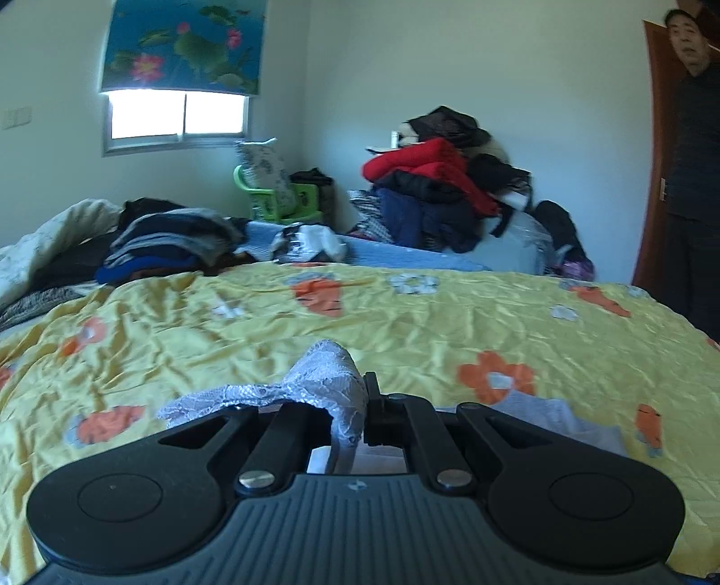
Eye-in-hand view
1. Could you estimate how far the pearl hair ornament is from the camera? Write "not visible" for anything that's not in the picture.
not visible
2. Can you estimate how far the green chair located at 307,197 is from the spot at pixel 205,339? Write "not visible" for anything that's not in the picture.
81.0 inches
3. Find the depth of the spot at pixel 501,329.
18.6 inches
